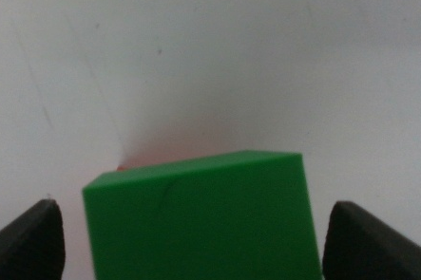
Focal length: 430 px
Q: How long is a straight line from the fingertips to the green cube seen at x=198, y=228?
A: 16 mm
